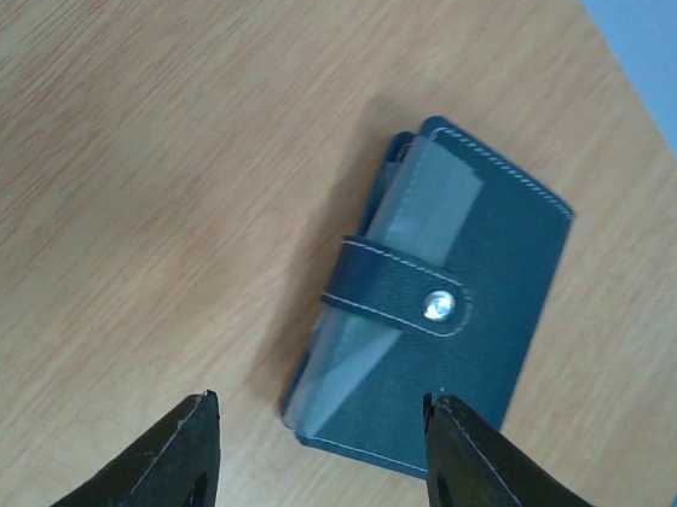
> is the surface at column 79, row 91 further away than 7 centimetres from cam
yes
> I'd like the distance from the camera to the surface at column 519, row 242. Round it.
16 centimetres
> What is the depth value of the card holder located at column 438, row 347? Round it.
15 centimetres
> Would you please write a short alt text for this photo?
A robot gripper's view of a dark blue snap-fastened wallet lying on a light wood-grain surface.
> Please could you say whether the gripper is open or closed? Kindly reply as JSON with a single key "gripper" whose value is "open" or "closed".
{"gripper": "open"}
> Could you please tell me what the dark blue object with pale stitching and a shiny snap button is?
It looks like a small wallet or card holder, held shut by a snap strap.
